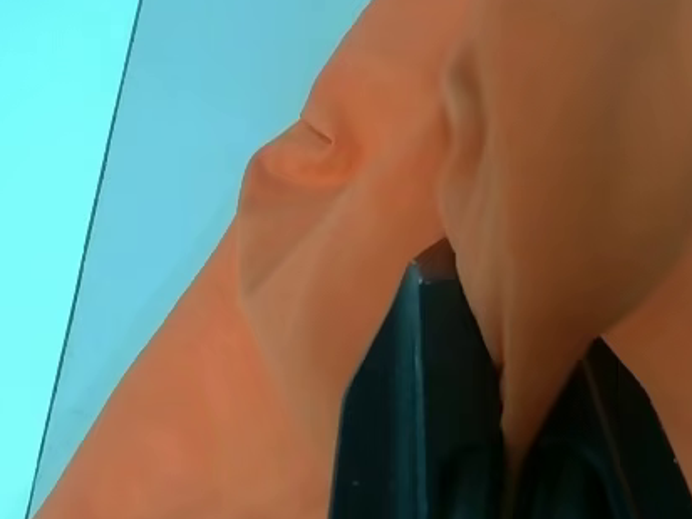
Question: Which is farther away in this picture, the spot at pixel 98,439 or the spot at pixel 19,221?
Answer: The spot at pixel 19,221, it's more distant.

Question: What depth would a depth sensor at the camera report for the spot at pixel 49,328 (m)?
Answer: Depth: 0.270m.

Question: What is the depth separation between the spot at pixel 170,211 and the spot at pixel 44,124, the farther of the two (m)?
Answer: It's 0.043m farther away.

